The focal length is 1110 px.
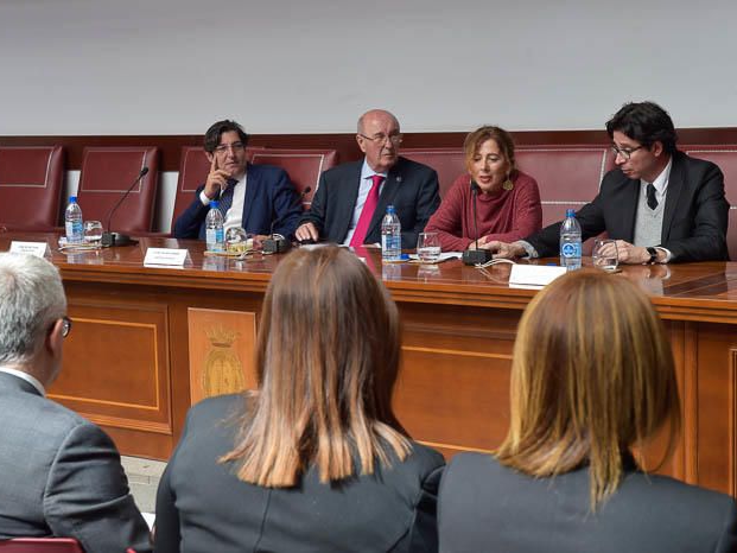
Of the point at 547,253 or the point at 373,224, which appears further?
the point at 373,224

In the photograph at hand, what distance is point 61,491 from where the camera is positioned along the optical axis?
1531mm

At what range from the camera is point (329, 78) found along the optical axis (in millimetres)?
5745

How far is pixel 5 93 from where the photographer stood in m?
6.69

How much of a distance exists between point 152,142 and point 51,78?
2.84ft

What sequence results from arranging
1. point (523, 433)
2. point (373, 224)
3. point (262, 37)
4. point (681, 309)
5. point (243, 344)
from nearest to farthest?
point (523, 433) → point (681, 309) → point (243, 344) → point (373, 224) → point (262, 37)

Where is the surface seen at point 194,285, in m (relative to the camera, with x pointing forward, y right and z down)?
(3.49, -0.55, 0.03)

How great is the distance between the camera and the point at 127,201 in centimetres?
592

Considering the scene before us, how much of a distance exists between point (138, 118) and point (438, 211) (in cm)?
260

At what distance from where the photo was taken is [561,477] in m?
1.30

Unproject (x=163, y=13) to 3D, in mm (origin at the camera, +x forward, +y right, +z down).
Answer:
(6152, -1144, -1464)

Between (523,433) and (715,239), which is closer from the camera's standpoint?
(523,433)

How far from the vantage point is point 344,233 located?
4.79 meters

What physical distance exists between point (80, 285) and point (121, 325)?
0.22 meters

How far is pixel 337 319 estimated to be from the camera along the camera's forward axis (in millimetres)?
1487

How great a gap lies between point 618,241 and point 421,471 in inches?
83.9

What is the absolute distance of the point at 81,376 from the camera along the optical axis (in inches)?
151

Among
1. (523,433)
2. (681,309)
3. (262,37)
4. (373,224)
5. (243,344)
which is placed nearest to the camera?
(523,433)

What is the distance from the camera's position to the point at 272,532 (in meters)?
1.46

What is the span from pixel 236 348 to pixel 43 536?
76.8 inches

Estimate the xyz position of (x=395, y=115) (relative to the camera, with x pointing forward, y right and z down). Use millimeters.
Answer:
(5575, 138, -811)

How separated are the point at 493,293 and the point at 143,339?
1.31 m

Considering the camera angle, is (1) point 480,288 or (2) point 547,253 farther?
(2) point 547,253
